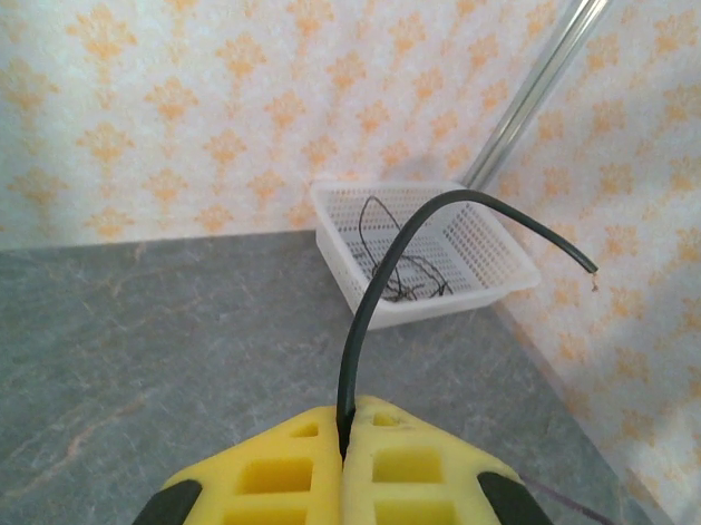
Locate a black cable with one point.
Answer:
(379,272)

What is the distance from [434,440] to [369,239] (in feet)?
2.386

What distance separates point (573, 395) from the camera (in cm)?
74.7

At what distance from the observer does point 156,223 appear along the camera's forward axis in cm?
62.1

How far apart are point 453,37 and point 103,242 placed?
0.564 metres

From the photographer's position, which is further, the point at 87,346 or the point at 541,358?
the point at 541,358

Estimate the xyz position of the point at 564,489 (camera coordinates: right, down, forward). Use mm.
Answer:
(286, 304, 584)

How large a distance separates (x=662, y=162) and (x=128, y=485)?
756 millimetres

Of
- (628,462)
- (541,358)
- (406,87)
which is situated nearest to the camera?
(406,87)

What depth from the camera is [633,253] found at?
645 mm

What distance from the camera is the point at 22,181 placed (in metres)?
0.494

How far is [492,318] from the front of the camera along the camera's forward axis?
30.54 inches

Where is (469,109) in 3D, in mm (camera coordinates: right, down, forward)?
(198, -254, 728)

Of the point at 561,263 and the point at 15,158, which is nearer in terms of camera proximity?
the point at 15,158

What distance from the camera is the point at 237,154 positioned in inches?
23.56

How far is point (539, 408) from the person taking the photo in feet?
2.190

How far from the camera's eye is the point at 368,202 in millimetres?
768

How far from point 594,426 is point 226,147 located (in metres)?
0.720
